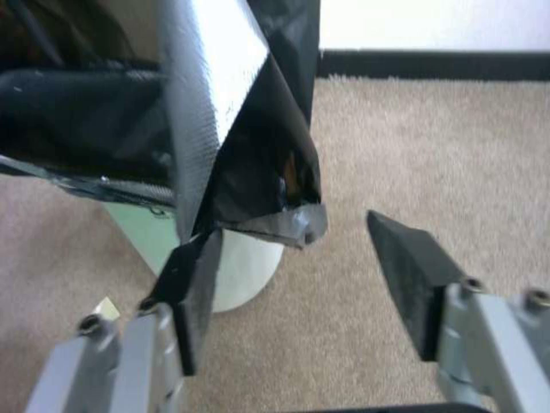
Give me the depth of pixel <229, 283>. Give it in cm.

33.4

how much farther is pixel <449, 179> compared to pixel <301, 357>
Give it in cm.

12.7

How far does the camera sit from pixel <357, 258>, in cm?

42.2

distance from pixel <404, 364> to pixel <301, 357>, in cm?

13.0

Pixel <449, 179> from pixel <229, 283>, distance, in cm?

40.6

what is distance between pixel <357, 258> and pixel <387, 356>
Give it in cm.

11.0

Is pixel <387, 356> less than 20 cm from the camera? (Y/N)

N

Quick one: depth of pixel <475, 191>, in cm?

47.1

